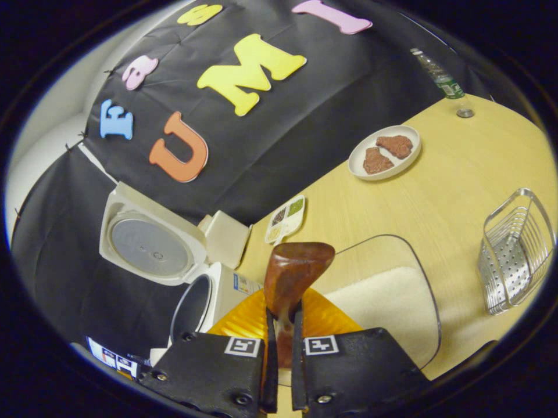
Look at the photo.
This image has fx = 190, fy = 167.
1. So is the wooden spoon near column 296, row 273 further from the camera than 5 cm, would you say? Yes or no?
Yes.
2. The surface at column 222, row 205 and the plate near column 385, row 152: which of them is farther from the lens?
The surface at column 222, row 205.
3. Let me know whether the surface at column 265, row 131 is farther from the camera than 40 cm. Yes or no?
Yes.
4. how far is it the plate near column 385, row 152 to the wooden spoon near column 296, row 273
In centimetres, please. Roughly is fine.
Around 49 cm.
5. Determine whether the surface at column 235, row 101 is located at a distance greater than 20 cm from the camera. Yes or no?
Yes.
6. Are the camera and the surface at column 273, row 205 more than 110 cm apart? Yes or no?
No.
